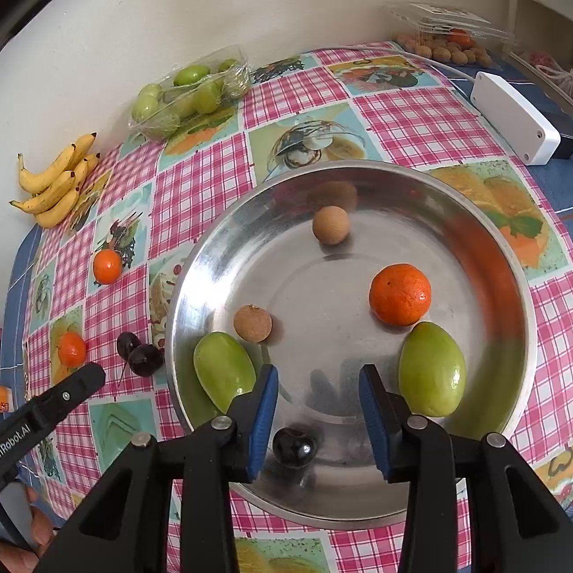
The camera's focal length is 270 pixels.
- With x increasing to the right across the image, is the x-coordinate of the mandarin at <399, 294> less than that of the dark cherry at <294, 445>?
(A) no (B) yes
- A
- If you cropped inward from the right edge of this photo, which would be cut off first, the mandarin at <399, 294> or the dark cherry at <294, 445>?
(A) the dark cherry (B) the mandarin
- B
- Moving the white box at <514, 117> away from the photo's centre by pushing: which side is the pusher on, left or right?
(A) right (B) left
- B
